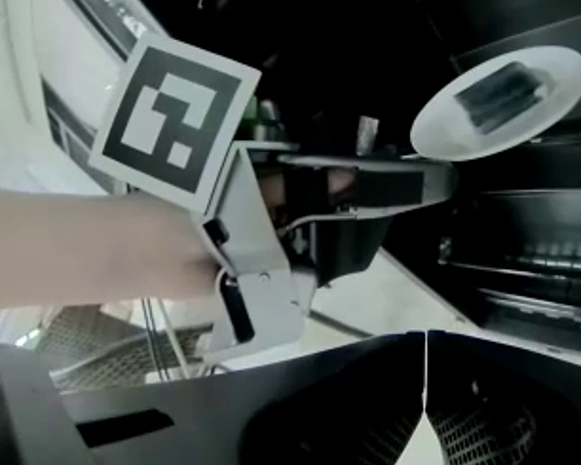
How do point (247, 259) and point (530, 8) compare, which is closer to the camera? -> It's point (247, 259).
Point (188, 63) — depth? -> Depth: 11.8 centimetres.
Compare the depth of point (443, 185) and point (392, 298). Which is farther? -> It would be point (392, 298).
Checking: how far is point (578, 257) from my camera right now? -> 30.2 centimetres, roughly.
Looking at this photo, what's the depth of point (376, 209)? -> The camera is 14.9 centimetres from point (376, 209).
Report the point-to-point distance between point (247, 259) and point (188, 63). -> Roughly 8.6 centimetres.
